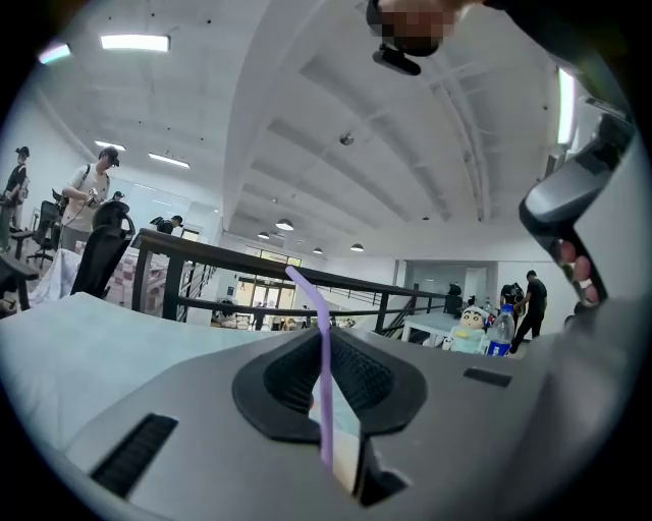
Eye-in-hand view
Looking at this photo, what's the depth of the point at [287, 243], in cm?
about 710.8 centimeters

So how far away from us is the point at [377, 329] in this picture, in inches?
about 45.8 inches

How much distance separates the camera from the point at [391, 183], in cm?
about 392.8 centimeters

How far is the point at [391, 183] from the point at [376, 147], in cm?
about 141.7 centimeters

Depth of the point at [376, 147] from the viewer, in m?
about 2.782 meters

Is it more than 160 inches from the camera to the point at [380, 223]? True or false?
true

